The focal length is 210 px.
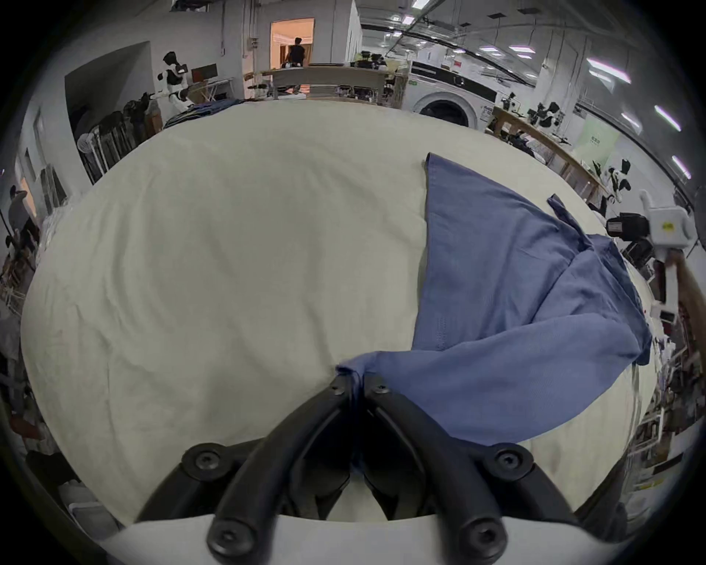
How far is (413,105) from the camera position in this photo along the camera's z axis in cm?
92.3

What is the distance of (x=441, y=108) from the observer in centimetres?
92.2

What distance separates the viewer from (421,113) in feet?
3.17

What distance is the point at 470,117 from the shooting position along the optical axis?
0.91 m

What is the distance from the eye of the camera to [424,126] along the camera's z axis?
1.564 feet

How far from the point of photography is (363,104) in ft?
2.05

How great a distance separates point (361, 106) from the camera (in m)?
0.58

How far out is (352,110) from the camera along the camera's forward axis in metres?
0.50

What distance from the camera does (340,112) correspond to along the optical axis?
0.46m
